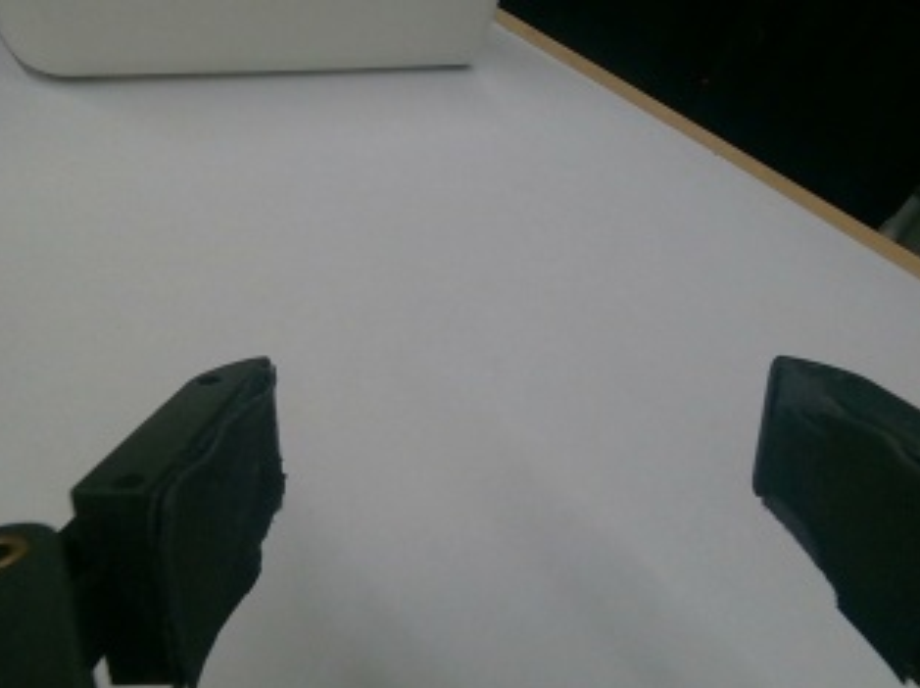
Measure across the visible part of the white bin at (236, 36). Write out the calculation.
Physical size ≈ 25.4 cm
Edge pixels: (4, 39), (483, 39)
Size in pixels = 483 − 4 = 479 px
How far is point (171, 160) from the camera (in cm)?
25.8
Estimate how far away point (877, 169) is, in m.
1.583
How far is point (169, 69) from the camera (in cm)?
29.8
